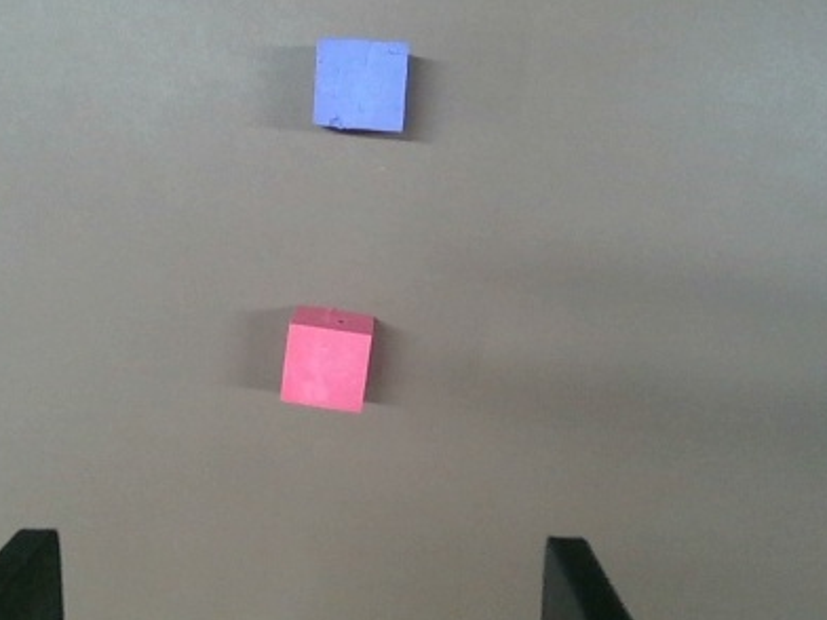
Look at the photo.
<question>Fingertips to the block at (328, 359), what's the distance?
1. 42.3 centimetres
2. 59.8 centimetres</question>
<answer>1. 42.3 centimetres</answer>
